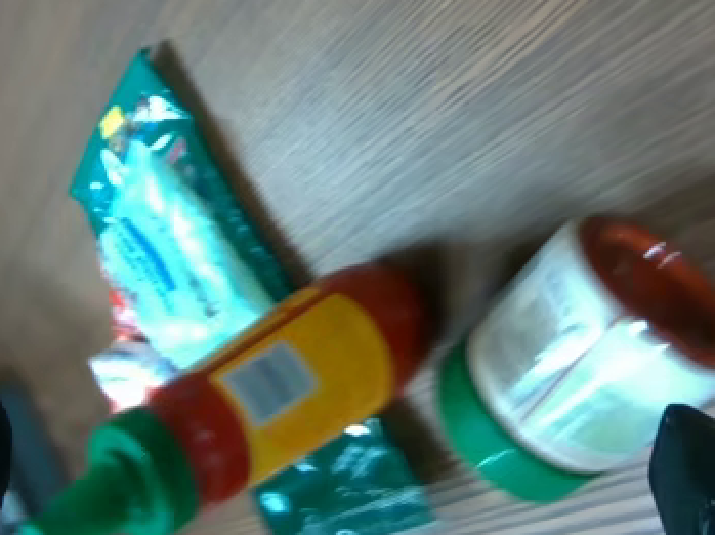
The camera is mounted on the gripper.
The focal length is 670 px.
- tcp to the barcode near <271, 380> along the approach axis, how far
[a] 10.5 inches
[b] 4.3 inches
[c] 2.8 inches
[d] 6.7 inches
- b
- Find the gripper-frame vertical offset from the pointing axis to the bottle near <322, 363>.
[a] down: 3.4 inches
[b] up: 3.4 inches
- a
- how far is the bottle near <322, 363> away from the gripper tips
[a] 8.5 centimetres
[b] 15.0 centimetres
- b
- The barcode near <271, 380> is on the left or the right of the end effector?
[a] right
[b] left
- b
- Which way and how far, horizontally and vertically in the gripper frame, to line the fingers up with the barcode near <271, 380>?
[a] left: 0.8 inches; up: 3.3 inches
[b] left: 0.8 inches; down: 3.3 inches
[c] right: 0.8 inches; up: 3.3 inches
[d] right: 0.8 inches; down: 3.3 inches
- b
